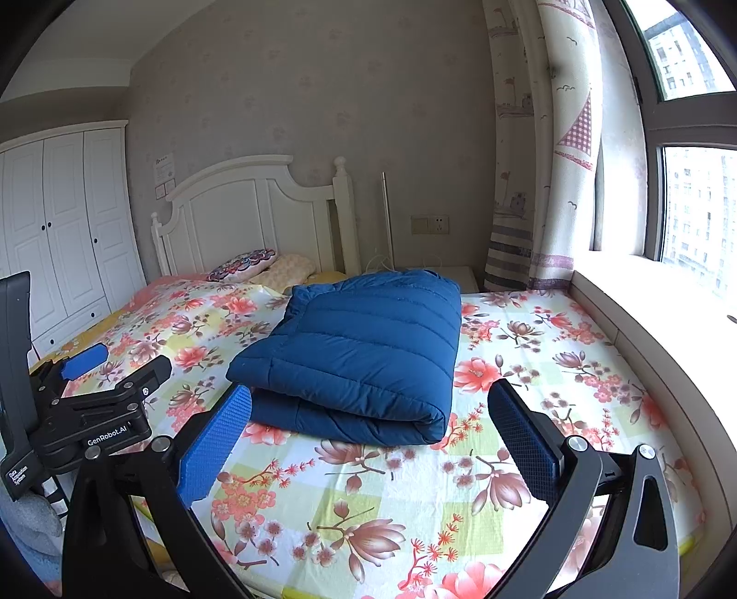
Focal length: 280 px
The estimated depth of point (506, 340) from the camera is 45 centimeters.
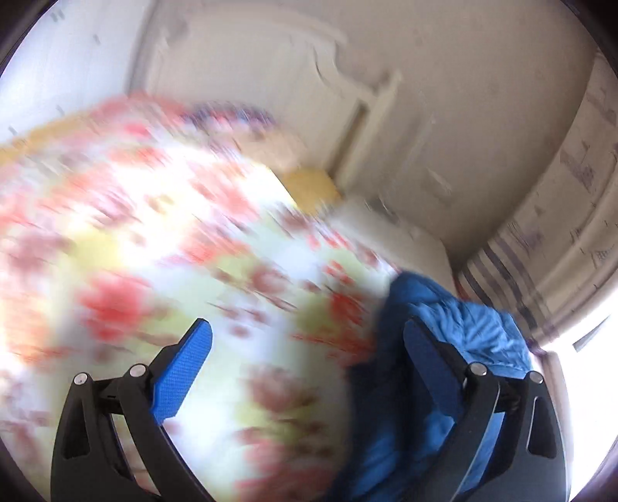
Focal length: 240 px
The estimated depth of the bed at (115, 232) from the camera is 18 centimeters.
